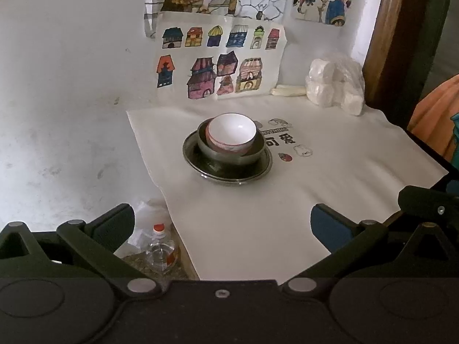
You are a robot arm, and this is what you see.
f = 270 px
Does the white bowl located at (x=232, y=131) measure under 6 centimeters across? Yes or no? No.
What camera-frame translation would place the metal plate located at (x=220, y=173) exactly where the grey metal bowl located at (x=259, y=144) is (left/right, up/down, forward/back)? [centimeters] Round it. Right 7 centimeters, then up 5 centimeters, then forward 2 centimeters.
